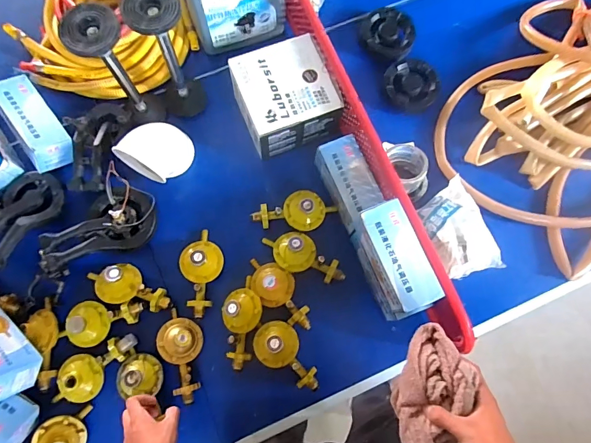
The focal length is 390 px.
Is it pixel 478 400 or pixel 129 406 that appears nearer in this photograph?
pixel 478 400

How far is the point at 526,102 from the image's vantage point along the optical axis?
0.83m

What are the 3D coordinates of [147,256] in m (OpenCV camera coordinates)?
(-0.305, 0.072, 0.800)

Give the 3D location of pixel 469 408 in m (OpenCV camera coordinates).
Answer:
(0.235, 0.254, 0.526)

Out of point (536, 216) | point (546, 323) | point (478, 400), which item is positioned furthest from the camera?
point (546, 323)

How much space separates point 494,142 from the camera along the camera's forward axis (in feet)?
2.77

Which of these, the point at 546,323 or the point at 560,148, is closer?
the point at 560,148

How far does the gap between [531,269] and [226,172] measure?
2.222 ft

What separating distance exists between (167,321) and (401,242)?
460 mm

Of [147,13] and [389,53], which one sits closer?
[147,13]

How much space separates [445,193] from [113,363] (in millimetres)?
732

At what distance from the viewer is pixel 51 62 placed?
882 millimetres

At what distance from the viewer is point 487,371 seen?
1.46m

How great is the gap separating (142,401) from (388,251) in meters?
0.49

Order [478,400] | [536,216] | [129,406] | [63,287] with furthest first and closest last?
[536,216] → [63,287] → [129,406] → [478,400]

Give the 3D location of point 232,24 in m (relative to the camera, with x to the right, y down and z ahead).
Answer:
(-0.138, -0.428, 0.856)

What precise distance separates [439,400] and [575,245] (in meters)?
0.53

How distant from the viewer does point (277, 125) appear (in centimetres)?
76.0

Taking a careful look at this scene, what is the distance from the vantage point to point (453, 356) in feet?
1.83

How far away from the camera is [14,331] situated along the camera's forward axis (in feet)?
2.24

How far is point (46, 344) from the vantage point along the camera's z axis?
0.70 metres

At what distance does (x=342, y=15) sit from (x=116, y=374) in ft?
3.23

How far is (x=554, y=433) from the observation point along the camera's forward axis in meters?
1.50
